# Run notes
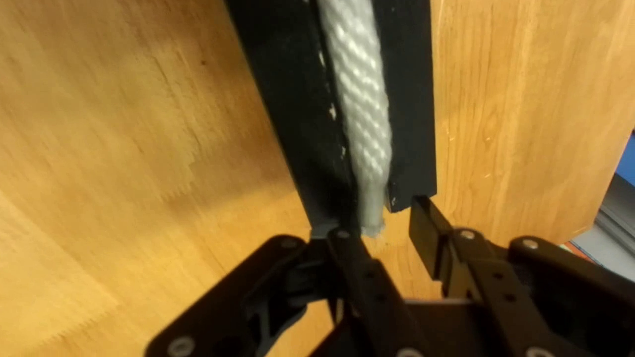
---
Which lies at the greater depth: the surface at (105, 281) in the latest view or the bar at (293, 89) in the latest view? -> the surface at (105, 281) in the latest view
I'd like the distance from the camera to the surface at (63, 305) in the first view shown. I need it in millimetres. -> 212 mm
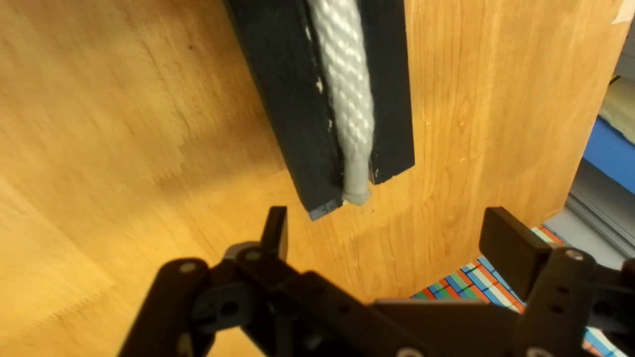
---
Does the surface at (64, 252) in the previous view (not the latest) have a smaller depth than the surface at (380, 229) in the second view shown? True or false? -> true
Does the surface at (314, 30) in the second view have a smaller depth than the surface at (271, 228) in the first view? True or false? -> true
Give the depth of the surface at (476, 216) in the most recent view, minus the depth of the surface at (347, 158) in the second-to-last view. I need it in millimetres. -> 236 mm
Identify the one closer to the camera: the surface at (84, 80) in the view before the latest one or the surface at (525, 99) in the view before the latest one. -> the surface at (84, 80) in the view before the latest one
